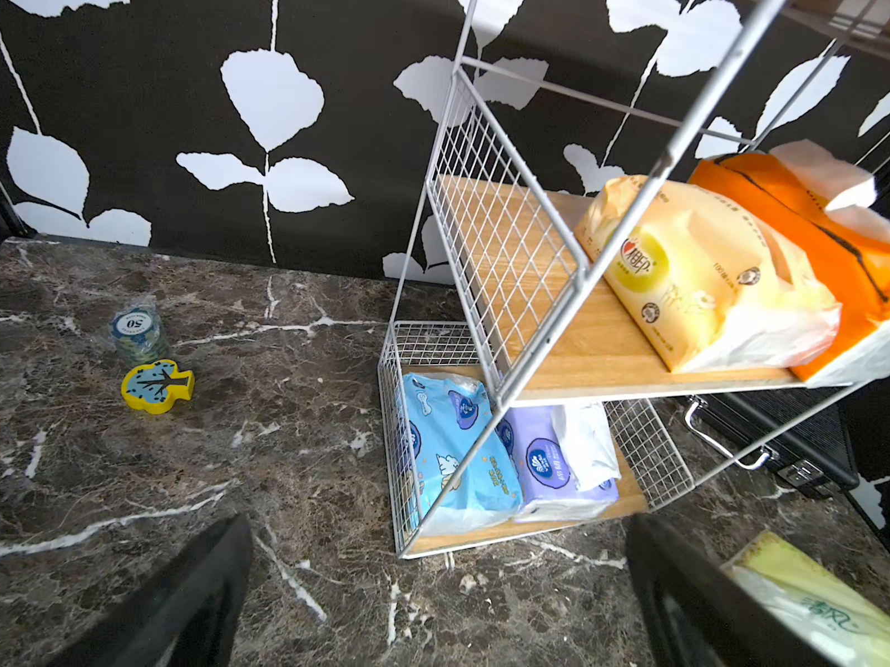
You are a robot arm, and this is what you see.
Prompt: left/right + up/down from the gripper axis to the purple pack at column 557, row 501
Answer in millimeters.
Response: To line the gripper up with the purple pack at column 557, row 501 in its own frame, it should move 101 millimetres to the right and 200 millimetres down.

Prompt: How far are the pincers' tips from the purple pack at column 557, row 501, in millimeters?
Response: The gap between the jaw tips and the purple pack at column 557, row 501 is about 282 millimetres.

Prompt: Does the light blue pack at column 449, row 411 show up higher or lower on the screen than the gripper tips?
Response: The light blue pack at column 449, row 411 is higher in the photo.

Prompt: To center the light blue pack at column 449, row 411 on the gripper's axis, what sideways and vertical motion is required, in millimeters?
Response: The alignment correction needed for the light blue pack at column 449, row 411 in the end effector's frame is 4 millimetres to the right and 151 millimetres down.

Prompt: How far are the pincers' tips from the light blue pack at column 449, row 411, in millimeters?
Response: The gap between the jaw tips and the light blue pack at column 449, row 411 is about 276 millimetres.

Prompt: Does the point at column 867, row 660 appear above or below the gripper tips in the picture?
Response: In the picture, the point at column 867, row 660 is below the gripper tips.

